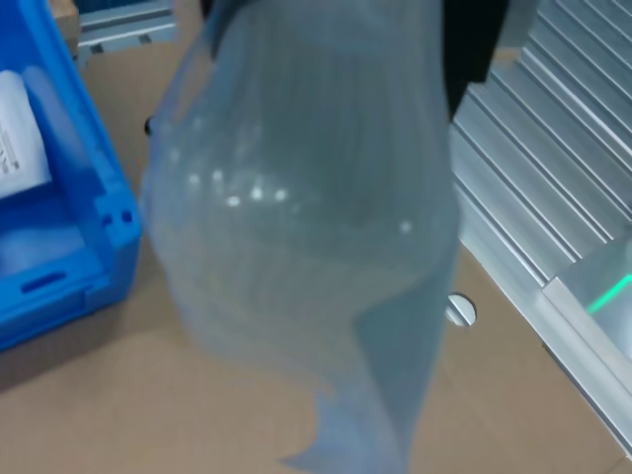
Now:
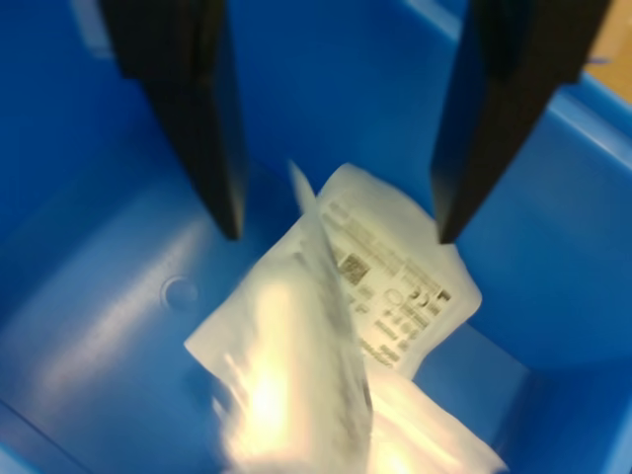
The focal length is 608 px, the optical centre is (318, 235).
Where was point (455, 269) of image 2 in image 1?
[32, 154]
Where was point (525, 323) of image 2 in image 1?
[83, 219]
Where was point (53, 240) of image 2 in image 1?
out of view
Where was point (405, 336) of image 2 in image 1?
out of view
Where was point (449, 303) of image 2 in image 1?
[17, 171]
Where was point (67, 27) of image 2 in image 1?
out of view
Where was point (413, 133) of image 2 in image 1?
[21, 59]
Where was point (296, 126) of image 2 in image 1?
[5, 49]
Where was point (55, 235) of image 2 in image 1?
out of view
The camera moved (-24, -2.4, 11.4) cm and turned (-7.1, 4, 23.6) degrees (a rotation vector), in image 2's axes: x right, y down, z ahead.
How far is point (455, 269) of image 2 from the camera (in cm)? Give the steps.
Same point in image 1: (32, 154)
Lens distortion: small
Corrected for the turn = (32, 154) rotated by (7.1, -4, -23.6) degrees = (-49, 211)
Shift in x = -49 - 455 = -504 px
Pixels from centre = -49 - 318 = -367 px
Depth = (focal length * move right - pixels from centre * move ahead) / shift = (608 * (-24) - (-367) * 11.4) / (-504) = (-14592 - (-4183.8)) / (-504) = -10408.2 / (-504) = 20.7 cm
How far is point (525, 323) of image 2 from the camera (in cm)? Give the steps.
Same point in image 1: (83, 219)
Lens distortion: small
Corrected for the turn = (83, 219) rotated by (7.1, -4, -23.6) degrees = (32, 251)
Shift in x = 32 - 525 = -493 px
Pixels from centre = 32 - 318 = -286 px
Depth = (focal length * move right - pixels from centre * move ahead) / shift = (608 * (-24) - (-286) * 11.4) / (-493) = (-14592 - (-3260.4)) / (-493) = -11331.6 / (-493) = 23.0 cm
